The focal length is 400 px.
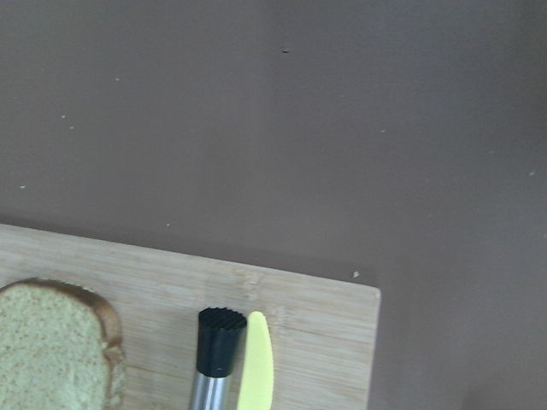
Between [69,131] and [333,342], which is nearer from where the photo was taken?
[333,342]

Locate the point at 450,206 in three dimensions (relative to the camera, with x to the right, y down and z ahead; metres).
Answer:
(0.114, 0.002, 0.255)

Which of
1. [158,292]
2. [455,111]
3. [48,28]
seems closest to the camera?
[455,111]

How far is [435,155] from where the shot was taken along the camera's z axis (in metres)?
0.255

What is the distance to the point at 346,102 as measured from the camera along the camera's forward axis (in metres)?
0.265

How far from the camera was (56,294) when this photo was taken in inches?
11.40

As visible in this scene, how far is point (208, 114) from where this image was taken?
28.6 cm

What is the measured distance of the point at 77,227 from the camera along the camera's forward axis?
1.035 feet

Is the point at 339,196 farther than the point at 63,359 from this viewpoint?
No

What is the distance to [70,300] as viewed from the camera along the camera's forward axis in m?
0.287

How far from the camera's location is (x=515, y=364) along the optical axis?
25.2 centimetres

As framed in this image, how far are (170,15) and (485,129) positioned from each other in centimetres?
23.0

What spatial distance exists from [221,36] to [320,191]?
0.131 m

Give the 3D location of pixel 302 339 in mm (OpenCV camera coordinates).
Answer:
(18, 90, 263)

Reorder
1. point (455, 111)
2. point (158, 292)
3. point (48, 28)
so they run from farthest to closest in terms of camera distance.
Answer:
point (48, 28) → point (158, 292) → point (455, 111)

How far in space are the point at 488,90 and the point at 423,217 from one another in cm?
8.8

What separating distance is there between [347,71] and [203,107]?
4.10 inches

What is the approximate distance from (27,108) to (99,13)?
9.7 cm

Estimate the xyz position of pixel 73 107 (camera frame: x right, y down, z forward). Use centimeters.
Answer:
(-15.7, -7.6, 30.9)

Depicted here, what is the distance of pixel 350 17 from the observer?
261 millimetres

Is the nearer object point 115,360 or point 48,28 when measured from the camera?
point 115,360

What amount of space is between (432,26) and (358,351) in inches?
8.40

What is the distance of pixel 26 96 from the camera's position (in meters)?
0.318
